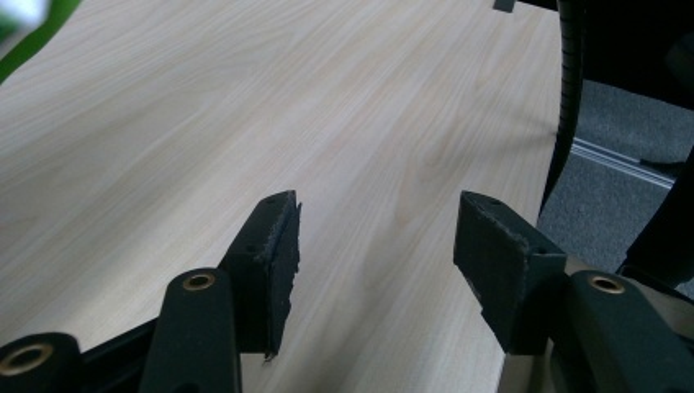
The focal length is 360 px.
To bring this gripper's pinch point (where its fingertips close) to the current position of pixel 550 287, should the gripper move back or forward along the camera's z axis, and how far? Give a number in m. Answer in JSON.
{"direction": "back", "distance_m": 0.042}

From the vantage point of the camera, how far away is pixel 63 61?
0.894ft

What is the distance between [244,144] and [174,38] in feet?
0.495

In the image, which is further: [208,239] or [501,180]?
[501,180]

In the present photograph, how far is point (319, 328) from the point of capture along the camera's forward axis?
0.529 feet

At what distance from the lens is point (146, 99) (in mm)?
252

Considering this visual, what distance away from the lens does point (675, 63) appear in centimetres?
25.8

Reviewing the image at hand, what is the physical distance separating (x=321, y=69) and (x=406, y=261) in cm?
17.9

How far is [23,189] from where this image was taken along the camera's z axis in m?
0.197

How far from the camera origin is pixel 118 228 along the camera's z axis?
0.610 ft

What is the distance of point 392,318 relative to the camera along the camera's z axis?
16.6 centimetres

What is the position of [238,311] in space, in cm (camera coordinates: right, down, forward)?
(-2.3, 2.4, 7.4)

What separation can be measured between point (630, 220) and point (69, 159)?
4.174 ft

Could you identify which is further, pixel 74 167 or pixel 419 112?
pixel 419 112

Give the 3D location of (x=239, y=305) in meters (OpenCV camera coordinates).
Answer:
(-0.022, 0.022, 0.073)

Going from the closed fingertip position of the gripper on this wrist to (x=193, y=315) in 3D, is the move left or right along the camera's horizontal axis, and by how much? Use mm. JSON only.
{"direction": "left", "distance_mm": 35}

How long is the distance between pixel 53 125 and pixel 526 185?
30.7 cm

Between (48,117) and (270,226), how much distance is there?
0.797 ft

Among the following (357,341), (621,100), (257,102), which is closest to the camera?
(357,341)

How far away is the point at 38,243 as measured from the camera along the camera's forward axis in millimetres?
178

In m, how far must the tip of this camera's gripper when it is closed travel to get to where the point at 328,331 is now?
0.073

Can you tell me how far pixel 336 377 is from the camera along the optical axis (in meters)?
0.149

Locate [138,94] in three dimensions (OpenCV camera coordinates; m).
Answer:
(-0.151, -0.074, 0.255)

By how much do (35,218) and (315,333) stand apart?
0.527ft

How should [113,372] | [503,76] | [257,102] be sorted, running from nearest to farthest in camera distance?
[113,372] < [257,102] < [503,76]

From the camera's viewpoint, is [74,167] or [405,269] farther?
[74,167]

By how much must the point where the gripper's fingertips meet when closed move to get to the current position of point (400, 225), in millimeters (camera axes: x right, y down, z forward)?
(20, 8, 85)
